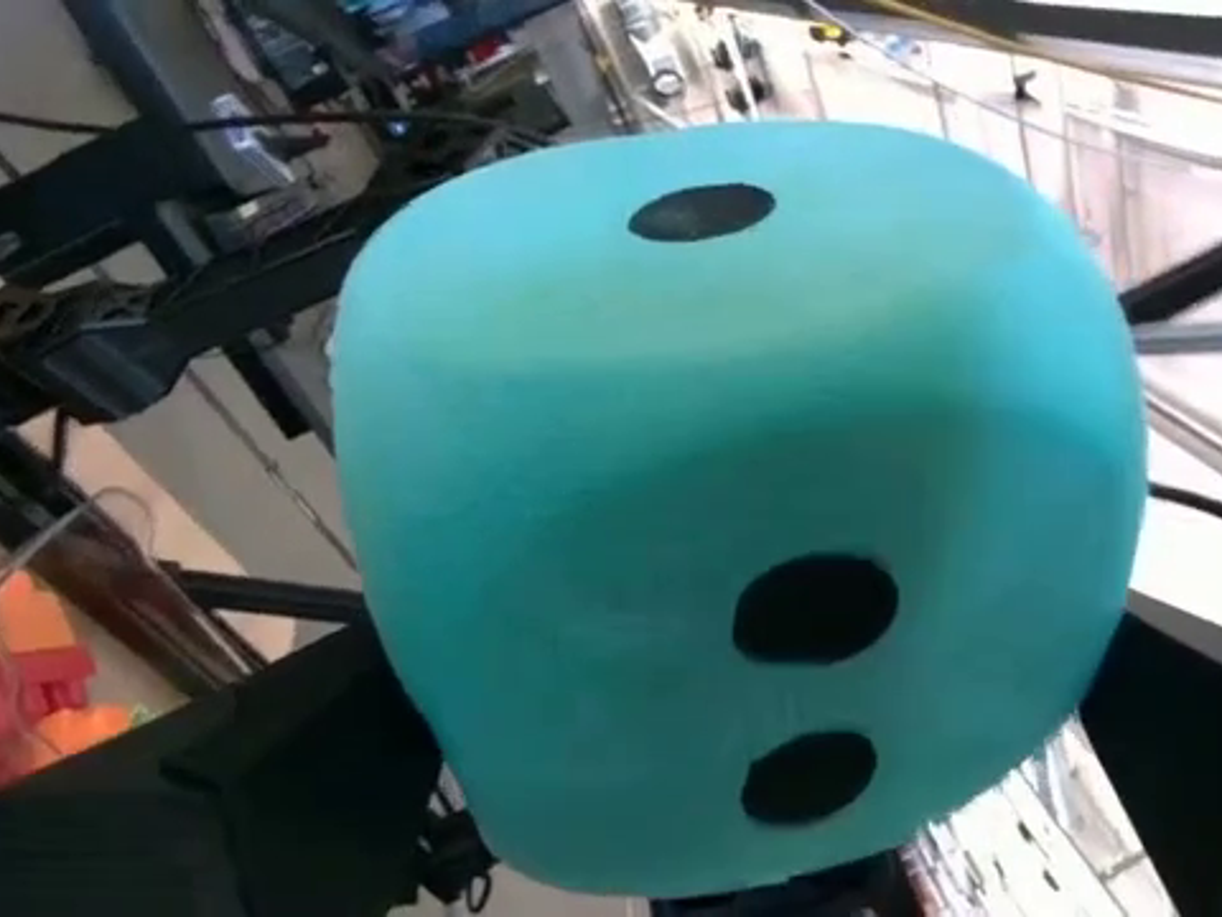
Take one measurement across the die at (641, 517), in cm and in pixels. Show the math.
Actual size ≈ 6.8 cm
Opposite edges: (357, 554), (1145, 453)
Size in pixels = √((1145 − 357)² + (554 − 453)²) = 794 px
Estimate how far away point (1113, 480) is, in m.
0.071
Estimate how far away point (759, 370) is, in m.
0.062
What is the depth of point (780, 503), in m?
0.065
